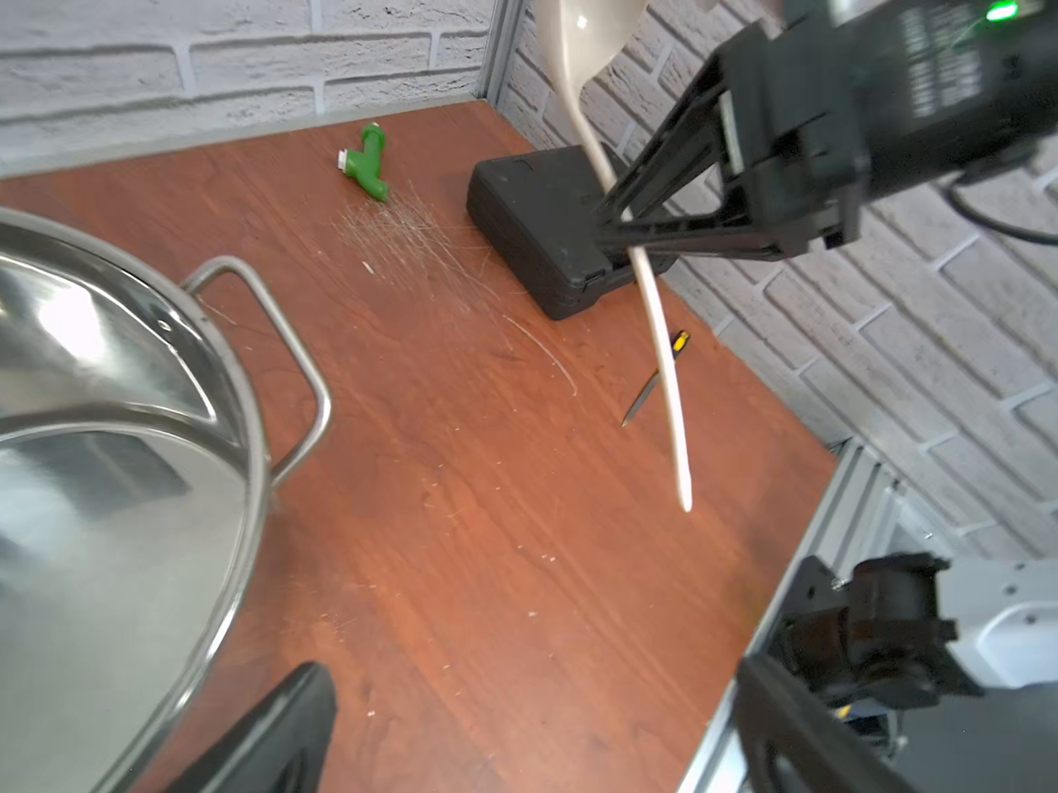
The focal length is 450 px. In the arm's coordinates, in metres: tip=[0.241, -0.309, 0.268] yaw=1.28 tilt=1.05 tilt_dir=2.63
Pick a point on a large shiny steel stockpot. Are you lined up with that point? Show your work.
Large shiny steel stockpot: pixel (37, 688)
Spot straight below the gripper: (402, 694)
Gap right in the image ~ -0.190 m
Gap up in the image ~ 0.001 m
Image right, in the arm's axes = (cos(yaw), sin(yaw)) = (cos(1.28), sin(1.28)) = (0.287, 0.958)
Image up, in the arm's axes = (-sin(yaw), cos(yaw)) = (-0.958, 0.287)
Move = gap right * image right + gap up * image up = -0.190 * (0.287, 0.958) + 0.001 * (-0.958, 0.287) = (-0.055, -0.182) m
New position = tip + move = (0.241, -0.309) + (-0.055, -0.182) = (0.186, -0.491) m
Length of the move = sqrt((-0.055)**2 + (-0.182)**2) = 0.190 m
Lined up (within 0.02 m)? 0.190 >= 0.02, so no
